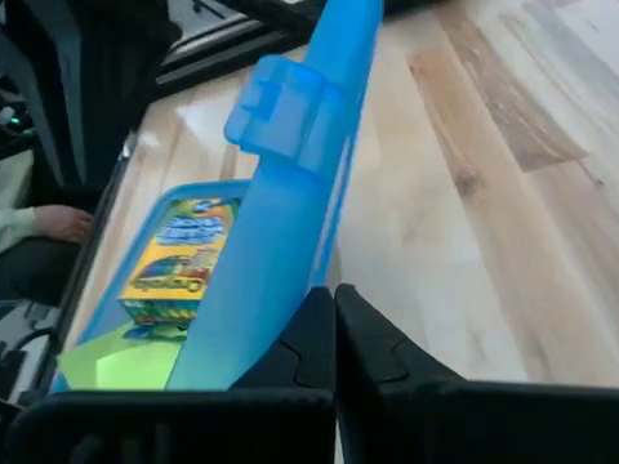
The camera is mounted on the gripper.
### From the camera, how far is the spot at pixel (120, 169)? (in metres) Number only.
0.47

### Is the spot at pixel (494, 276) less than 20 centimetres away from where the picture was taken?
No.

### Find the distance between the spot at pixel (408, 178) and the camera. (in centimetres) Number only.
32

